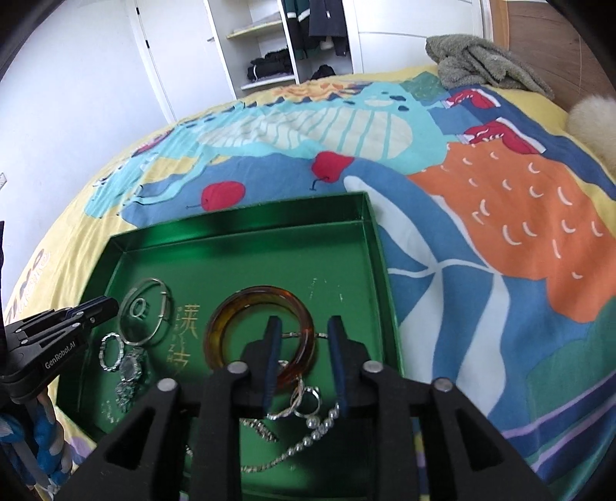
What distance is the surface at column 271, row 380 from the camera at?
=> 3.0 inches.
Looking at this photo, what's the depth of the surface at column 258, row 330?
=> 6.2 inches.
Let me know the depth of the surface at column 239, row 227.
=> 8.3 inches.
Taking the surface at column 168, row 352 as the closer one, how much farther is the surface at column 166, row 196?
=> 5.7 inches.
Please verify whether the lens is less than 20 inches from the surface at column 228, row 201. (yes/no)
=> Yes.
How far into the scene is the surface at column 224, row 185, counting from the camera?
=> 10.7 inches.
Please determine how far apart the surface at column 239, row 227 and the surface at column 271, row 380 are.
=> 6.2 inches.
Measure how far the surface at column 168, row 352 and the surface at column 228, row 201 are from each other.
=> 6.7 inches.
